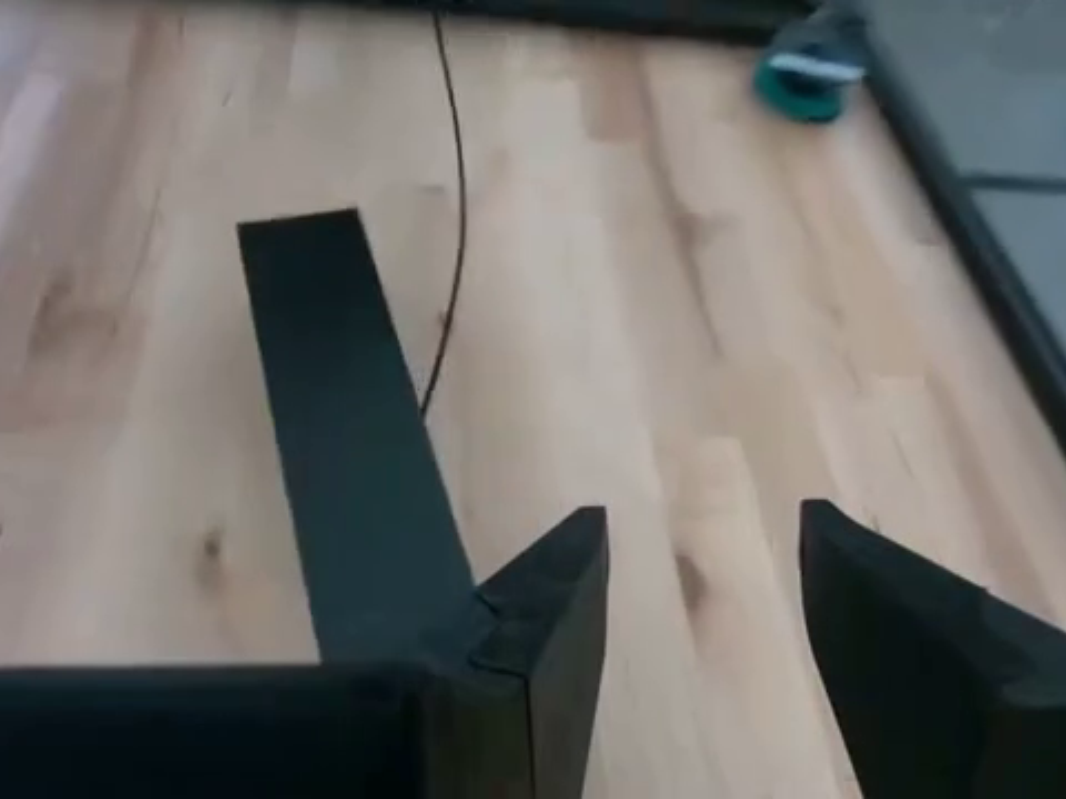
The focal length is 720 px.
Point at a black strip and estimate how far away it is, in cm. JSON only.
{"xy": [376, 531], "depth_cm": 24.8}
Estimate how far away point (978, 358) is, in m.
0.41
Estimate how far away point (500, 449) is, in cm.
32.0
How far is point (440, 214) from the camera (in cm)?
39.2
